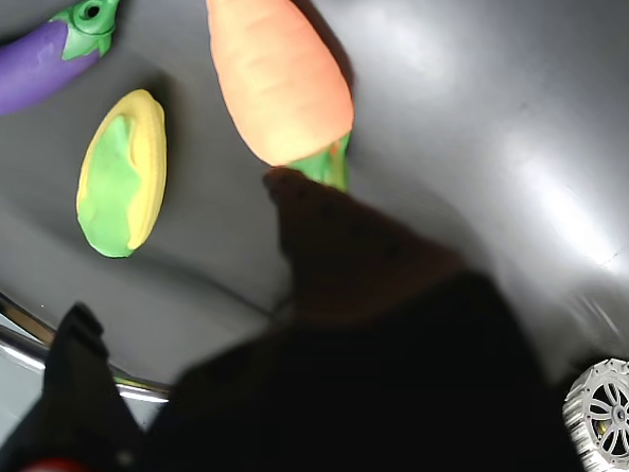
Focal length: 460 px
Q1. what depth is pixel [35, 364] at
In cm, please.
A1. 25.6

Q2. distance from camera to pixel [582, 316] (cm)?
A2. 29.5

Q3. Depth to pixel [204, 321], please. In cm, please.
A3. 37.6

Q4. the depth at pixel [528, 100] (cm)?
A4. 19.2

